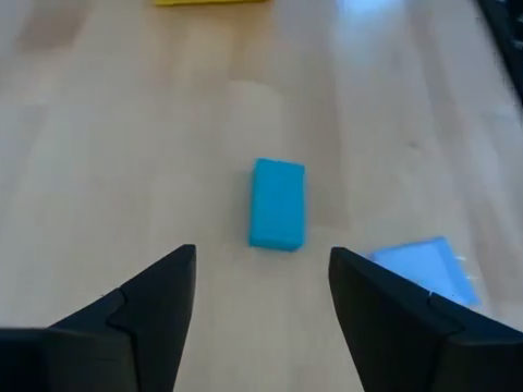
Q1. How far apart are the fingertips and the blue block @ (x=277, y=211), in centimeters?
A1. 13cm

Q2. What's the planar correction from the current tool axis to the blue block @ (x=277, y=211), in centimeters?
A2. right: 2cm / down: 3cm

